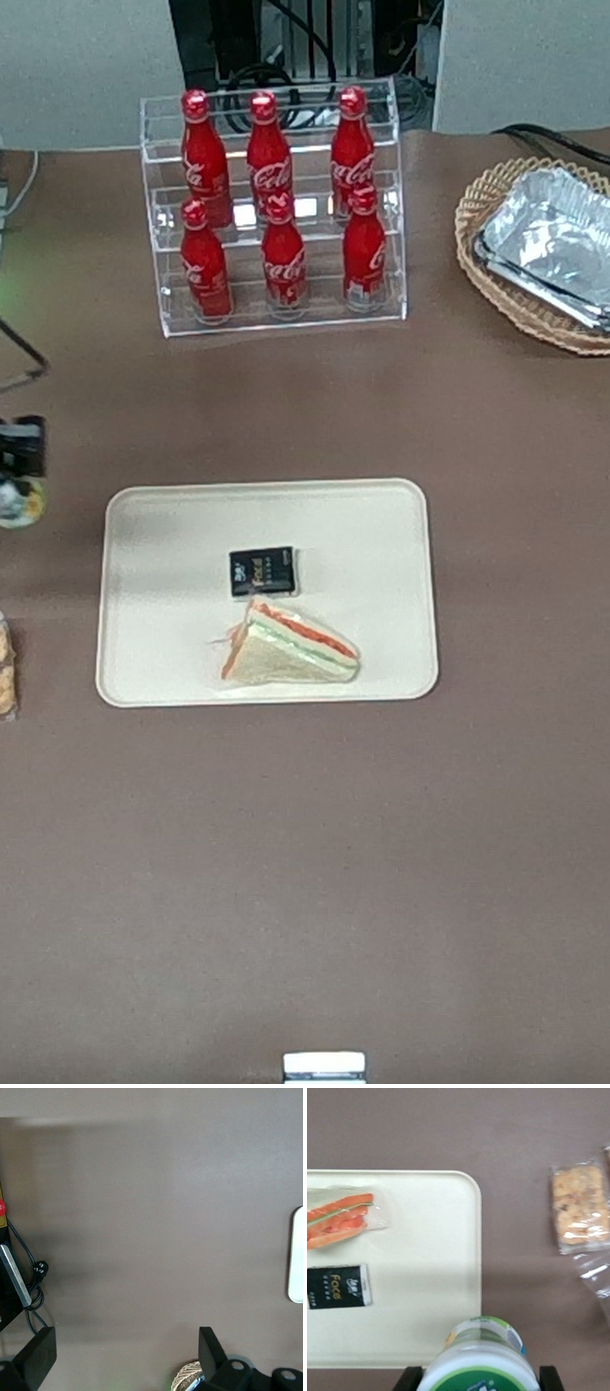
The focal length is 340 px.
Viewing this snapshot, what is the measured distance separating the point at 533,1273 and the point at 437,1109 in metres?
0.245

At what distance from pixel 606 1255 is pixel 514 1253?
4.99 inches

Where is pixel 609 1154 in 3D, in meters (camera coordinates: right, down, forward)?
(0.192, -0.108, 0.416)

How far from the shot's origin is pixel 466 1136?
0.446 meters

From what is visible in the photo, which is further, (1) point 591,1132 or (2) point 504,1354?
(1) point 591,1132

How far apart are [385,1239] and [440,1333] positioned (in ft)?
0.488

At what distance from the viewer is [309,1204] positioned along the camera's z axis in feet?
1.279

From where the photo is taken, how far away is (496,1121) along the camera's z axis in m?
0.440

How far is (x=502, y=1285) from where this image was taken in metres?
0.458

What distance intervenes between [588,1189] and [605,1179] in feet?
0.154

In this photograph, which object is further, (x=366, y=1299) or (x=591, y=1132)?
(x=366, y=1299)

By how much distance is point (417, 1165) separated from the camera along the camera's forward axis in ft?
1.497

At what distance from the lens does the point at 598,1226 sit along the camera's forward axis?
1.246 feet

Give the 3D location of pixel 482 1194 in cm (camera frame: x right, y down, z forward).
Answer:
(3.3, -5.8, 45.0)

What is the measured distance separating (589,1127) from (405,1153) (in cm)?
23.9

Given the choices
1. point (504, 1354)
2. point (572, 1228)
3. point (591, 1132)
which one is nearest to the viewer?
point (504, 1354)

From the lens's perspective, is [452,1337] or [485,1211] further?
[485,1211]

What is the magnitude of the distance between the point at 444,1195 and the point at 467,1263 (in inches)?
3.74

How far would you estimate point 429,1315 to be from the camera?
1.544 feet

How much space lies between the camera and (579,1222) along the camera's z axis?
386mm

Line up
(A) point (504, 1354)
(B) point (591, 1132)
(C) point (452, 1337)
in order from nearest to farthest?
(A) point (504, 1354), (C) point (452, 1337), (B) point (591, 1132)

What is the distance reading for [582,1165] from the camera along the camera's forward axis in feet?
1.375

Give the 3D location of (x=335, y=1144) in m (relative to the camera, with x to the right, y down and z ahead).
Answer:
(-0.155, -0.121, 0.466)
